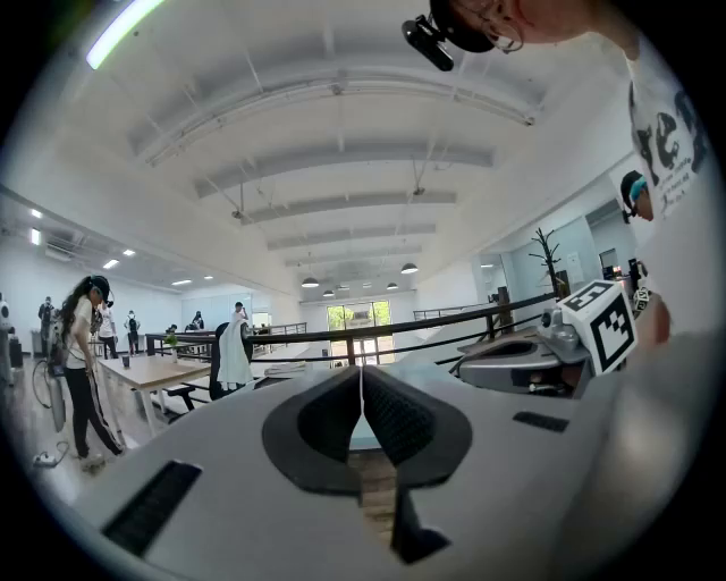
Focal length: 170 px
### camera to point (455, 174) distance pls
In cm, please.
Roughly 303.8 centimeters from the viewpoint.

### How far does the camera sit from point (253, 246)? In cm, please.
Roughly 452.8 centimeters.

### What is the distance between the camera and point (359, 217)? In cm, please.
It's roughly 457.1 centimeters from the lens.

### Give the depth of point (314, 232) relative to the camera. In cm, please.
Depth: 505.0 centimeters.

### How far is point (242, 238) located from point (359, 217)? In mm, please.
roughly 3289 millimeters

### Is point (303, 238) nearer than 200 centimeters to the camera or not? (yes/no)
no

